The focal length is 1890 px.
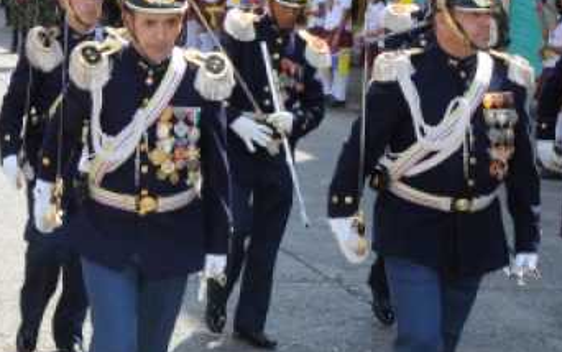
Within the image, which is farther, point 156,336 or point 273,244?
point 273,244

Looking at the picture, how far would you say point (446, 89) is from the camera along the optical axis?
22.9 feet

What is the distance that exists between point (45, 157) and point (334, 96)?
45.4ft

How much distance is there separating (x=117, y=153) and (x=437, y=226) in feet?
4.09

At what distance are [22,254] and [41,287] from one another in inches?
93.6

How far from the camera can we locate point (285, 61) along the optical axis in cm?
928

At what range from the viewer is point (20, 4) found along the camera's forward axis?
2337cm

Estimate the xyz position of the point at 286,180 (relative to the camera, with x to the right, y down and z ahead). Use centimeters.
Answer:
(3, 2, 918)

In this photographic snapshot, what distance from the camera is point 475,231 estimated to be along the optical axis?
22.9 feet

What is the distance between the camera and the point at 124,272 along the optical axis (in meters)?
6.40

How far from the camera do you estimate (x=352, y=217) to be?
709cm

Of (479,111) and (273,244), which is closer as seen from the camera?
(479,111)

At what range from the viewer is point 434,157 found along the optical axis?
696cm

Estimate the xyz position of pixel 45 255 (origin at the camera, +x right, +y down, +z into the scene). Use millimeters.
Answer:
(-1083, 366, 8620)

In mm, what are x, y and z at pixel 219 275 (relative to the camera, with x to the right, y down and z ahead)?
(-217, 350, 6631)

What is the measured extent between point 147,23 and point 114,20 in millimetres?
14793

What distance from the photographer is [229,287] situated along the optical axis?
9.56 meters

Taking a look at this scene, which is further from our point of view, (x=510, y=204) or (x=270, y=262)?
(x=270, y=262)

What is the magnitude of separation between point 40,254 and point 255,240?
1150mm

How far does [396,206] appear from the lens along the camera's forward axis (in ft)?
23.0

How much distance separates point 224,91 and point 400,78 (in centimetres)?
76
